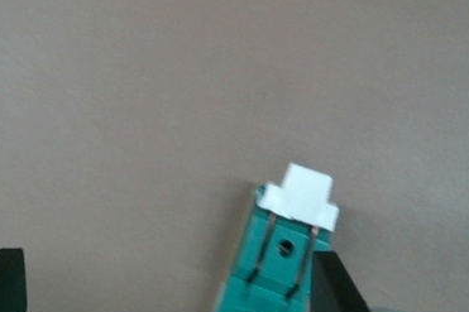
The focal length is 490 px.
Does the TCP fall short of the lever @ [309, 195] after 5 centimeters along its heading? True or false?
true
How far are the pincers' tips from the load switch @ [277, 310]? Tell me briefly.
Around 11.5 centimeters to the load switch @ [277, 310].
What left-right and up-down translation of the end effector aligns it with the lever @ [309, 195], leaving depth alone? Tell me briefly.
About 6.6 centimeters to the right and 0.4 centimeters up.
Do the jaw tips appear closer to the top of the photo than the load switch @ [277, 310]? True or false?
True.
